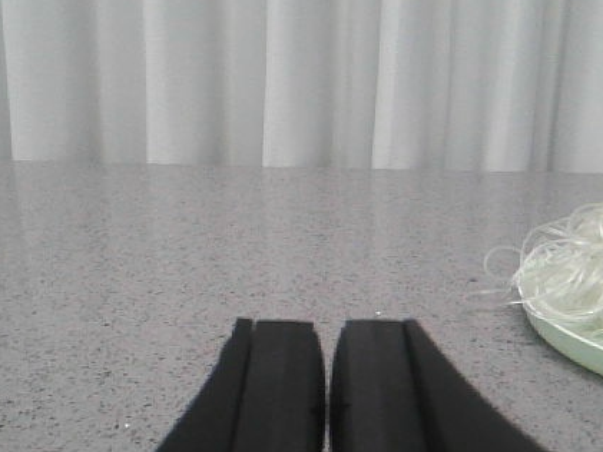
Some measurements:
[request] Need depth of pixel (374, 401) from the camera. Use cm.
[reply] 9.4
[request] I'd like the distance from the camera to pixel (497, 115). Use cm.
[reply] 78.5
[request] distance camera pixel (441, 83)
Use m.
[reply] 0.813
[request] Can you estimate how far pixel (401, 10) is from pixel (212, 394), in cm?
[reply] 70.8
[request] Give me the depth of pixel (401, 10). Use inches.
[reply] 29.3
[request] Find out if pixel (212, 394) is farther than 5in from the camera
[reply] no
